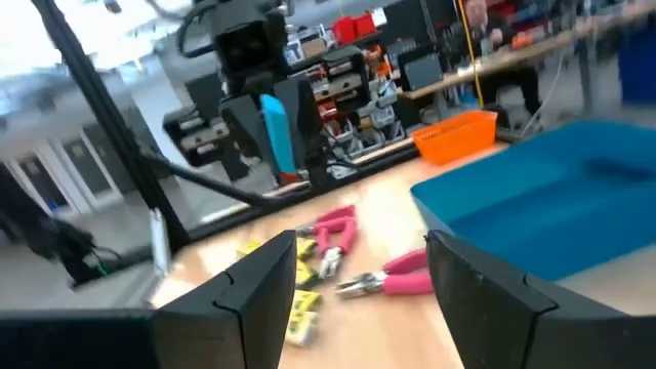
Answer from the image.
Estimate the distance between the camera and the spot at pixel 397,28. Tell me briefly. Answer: Around 177.7 in.
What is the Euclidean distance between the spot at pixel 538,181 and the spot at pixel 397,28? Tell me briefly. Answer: Best guess: 182.8 in.
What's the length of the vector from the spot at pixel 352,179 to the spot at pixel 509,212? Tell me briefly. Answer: Close to 14.8 in.
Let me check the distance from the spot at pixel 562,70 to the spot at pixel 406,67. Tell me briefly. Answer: Somewhere around 104.6 in.
